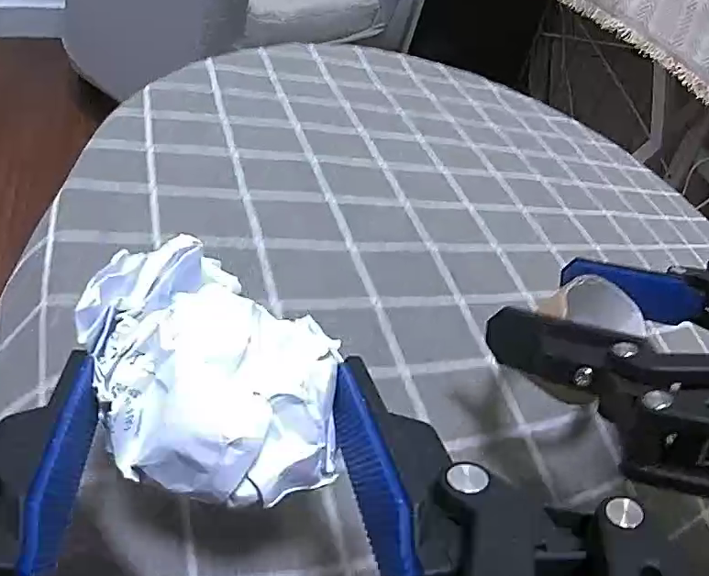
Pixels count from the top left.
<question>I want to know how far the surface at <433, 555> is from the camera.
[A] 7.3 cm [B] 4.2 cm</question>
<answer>A</answer>
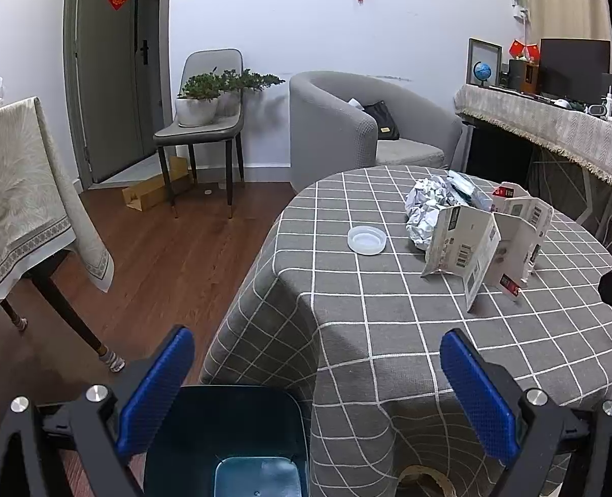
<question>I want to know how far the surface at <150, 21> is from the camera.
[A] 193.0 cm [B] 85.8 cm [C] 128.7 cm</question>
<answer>A</answer>
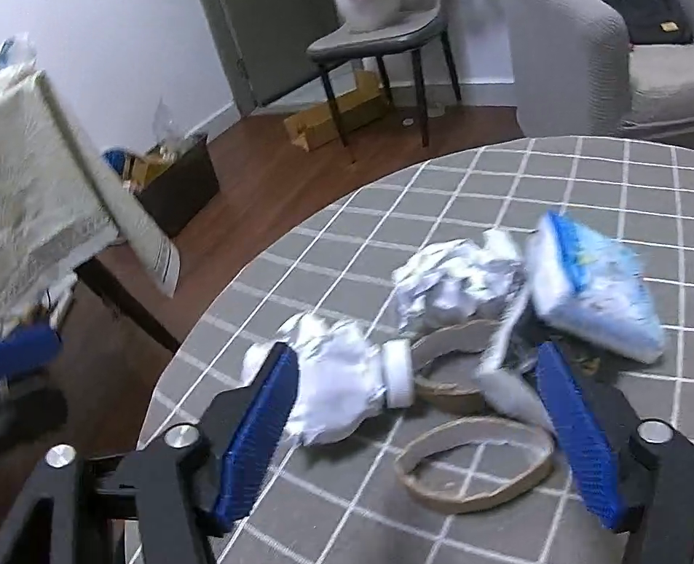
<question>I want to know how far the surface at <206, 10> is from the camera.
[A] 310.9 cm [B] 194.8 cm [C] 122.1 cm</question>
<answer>B</answer>
